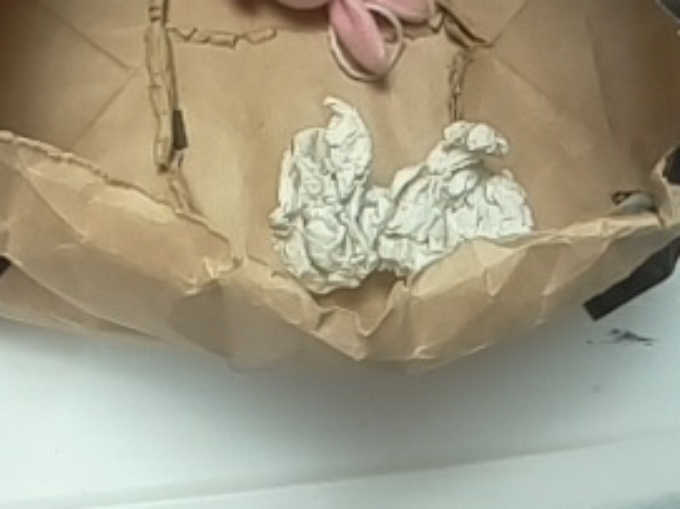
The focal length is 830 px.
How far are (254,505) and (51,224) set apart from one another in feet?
0.478

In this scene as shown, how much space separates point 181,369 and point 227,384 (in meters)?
0.017

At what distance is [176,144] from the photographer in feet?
0.968

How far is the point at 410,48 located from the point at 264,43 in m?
0.053

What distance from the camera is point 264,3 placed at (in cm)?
31.0

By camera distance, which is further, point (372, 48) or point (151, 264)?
point (372, 48)

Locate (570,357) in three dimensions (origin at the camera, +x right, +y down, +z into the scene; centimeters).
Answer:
(8.0, 3.6, 29.6)

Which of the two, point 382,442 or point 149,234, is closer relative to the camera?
point 149,234

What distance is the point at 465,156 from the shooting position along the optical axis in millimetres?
285

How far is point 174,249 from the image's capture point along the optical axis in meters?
0.167

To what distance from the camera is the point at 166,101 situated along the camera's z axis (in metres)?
0.297

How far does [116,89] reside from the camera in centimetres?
29.7

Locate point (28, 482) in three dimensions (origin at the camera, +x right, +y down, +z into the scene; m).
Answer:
(-0.106, 0.078, 0.269)

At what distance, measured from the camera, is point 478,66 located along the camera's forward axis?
31.4 centimetres

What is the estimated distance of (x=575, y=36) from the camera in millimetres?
318

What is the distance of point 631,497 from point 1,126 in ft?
0.843

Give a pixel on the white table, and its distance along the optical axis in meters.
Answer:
(287,452), 0.280 meters
